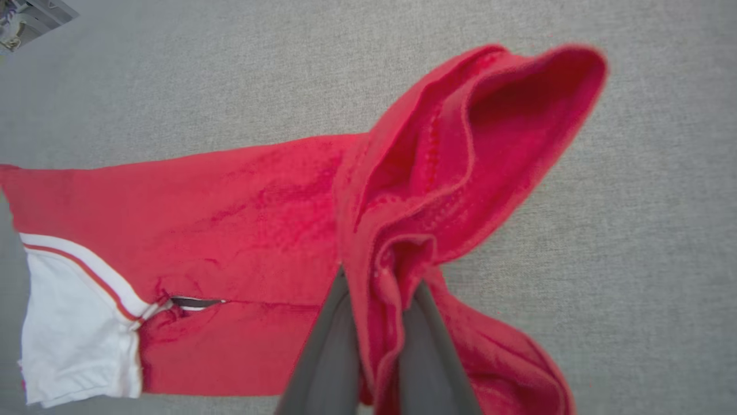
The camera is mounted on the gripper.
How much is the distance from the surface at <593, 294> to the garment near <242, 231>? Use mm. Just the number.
185
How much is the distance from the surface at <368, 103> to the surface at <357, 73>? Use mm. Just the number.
25
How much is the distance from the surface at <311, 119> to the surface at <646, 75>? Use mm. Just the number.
186
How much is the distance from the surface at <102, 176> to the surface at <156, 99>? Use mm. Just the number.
72
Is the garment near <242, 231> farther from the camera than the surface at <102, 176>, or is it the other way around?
surface at <102, 176>
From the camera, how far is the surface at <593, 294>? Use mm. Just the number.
125
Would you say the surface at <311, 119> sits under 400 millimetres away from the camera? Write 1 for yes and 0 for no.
1
